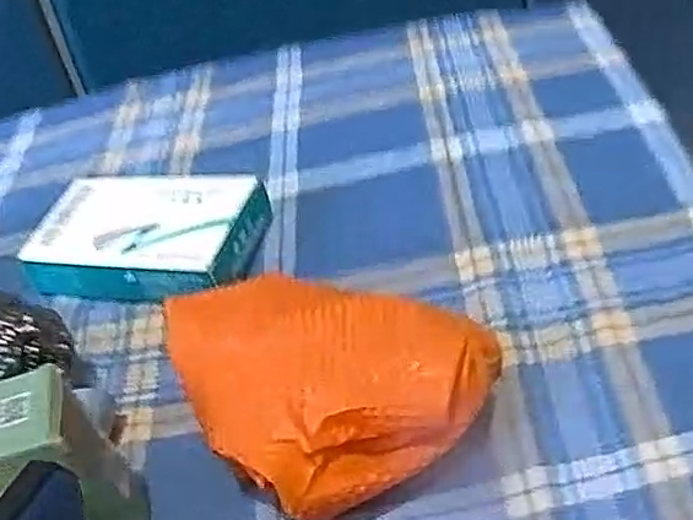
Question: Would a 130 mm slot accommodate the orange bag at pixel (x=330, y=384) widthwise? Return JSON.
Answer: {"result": true}

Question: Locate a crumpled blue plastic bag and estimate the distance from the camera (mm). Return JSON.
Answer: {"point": null, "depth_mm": null}

